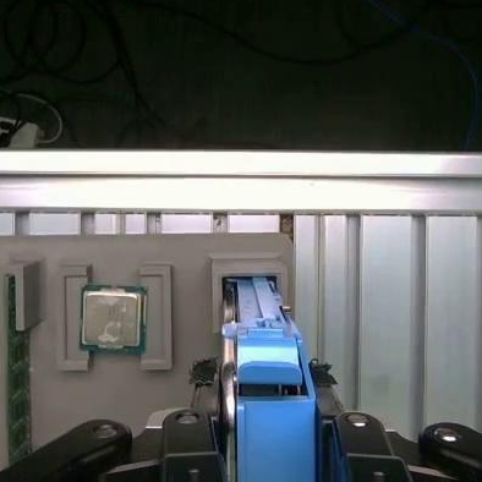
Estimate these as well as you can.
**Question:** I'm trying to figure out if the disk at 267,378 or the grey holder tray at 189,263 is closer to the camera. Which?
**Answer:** disk

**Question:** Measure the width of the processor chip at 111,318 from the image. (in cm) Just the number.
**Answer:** 3.7

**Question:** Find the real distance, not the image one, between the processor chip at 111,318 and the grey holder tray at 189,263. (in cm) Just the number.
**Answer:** 5.3

